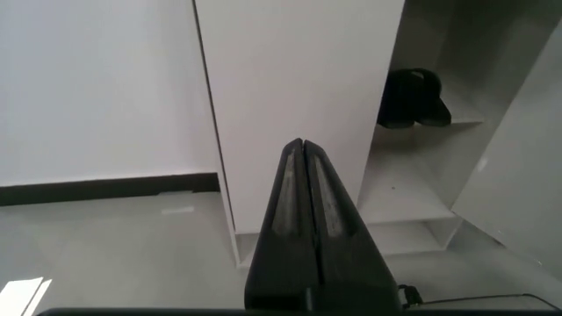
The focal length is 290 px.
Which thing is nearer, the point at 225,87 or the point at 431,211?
the point at 225,87

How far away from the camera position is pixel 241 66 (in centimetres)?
34.8

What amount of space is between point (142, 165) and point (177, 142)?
0.12m

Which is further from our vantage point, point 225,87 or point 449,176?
point 449,176

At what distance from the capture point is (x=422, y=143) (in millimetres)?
678

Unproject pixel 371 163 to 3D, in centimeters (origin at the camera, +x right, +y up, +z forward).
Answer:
(21.5, -0.3, 68.3)

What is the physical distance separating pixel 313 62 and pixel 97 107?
1.669ft

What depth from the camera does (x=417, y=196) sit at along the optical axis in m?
0.61

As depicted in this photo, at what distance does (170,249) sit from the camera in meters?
0.65

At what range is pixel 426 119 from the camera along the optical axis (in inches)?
18.07

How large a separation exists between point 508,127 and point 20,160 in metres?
1.01

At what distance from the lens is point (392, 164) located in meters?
0.68

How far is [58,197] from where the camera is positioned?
0.75 meters

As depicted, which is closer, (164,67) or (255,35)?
(255,35)

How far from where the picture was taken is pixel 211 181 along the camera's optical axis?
0.76 meters

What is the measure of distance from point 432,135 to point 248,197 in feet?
1.44

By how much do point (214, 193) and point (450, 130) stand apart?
583mm

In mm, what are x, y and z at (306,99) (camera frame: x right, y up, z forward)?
(34, 84, 384)

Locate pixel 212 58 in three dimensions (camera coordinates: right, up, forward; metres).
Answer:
(-0.082, 0.124, 0.339)

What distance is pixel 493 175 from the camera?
0.48 metres

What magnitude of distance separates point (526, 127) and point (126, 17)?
0.68 metres
